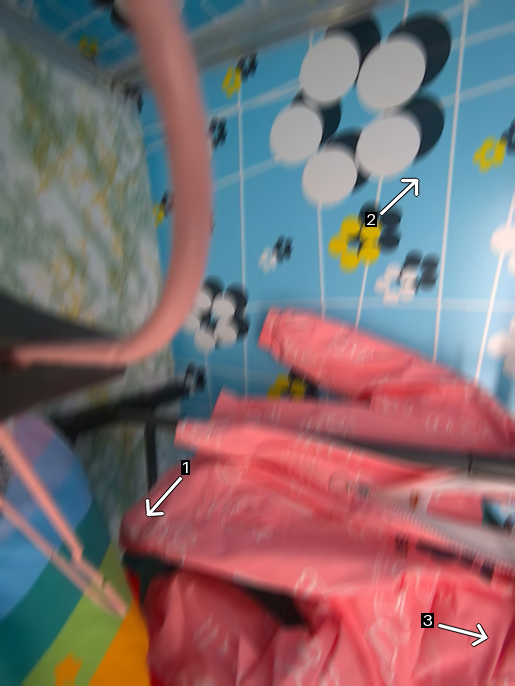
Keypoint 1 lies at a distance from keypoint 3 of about 339 millimeters.
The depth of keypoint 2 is 455 millimeters.
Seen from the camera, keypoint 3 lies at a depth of 233 millimeters.
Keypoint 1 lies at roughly 359 millimeters from the camera.
